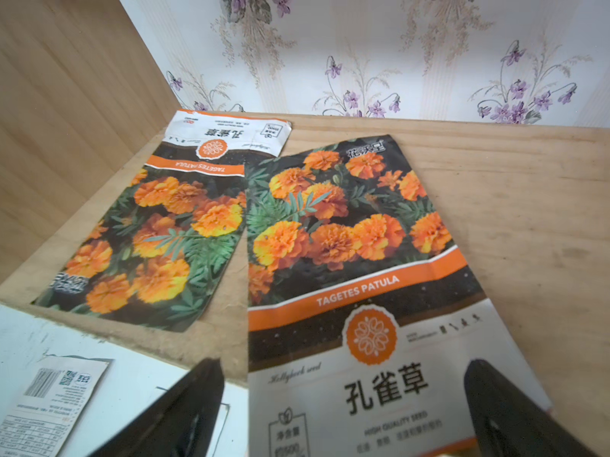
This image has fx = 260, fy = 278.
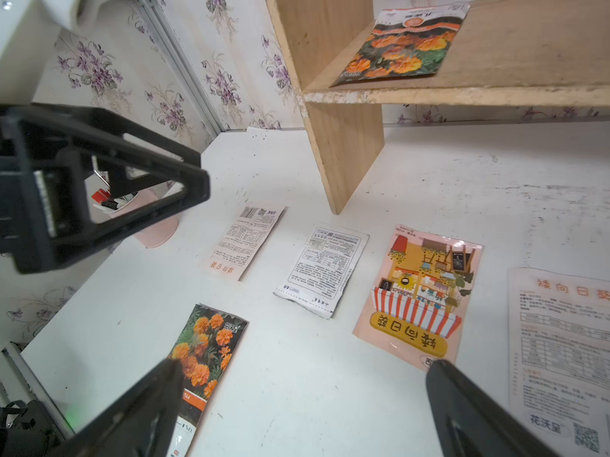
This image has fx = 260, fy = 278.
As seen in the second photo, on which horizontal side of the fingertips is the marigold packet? right
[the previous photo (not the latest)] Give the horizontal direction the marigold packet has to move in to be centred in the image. right
